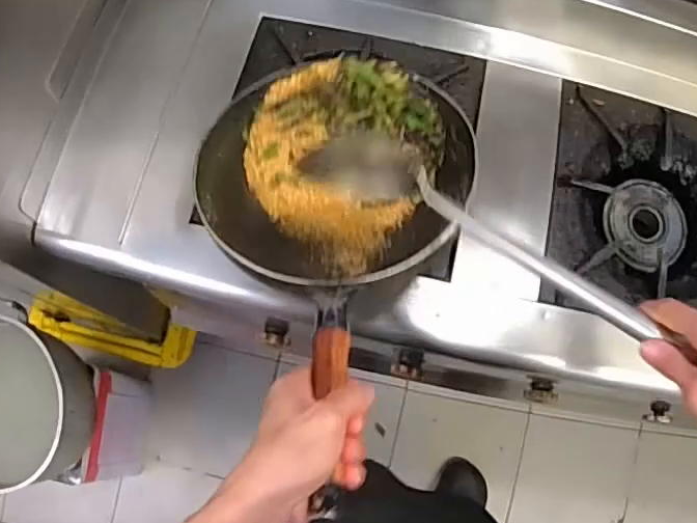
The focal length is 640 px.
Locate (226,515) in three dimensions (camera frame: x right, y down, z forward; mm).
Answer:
(-72, 153, 358)

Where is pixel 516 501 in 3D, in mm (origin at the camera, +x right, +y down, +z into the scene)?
(392, 562, 1380)

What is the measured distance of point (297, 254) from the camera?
655 mm

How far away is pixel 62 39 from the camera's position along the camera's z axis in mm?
686

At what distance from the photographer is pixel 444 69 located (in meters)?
0.78

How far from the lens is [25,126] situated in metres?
0.68

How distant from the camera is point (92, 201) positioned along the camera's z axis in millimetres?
741

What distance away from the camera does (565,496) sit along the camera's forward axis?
136.9 cm

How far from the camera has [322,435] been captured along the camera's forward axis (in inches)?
15.29

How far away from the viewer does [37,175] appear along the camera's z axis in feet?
2.31

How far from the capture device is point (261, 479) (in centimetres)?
36.7

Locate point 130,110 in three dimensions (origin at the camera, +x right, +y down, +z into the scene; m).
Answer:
(-0.280, -0.193, 0.771)
